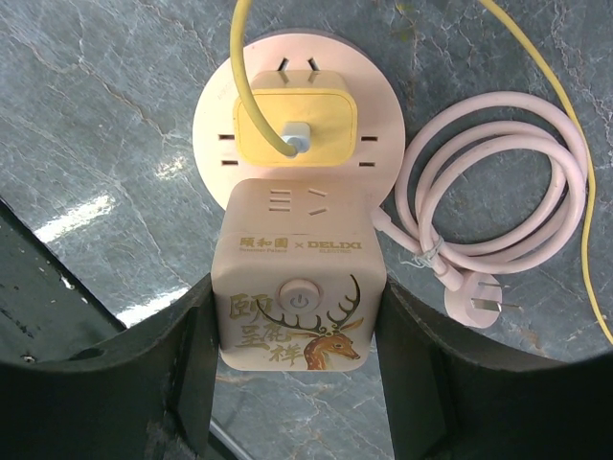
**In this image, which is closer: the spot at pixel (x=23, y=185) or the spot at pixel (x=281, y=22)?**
The spot at pixel (x=281, y=22), I think.

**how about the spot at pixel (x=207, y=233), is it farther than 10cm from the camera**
yep

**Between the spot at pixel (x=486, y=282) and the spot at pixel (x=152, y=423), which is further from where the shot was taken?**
The spot at pixel (x=486, y=282) is the farther one.

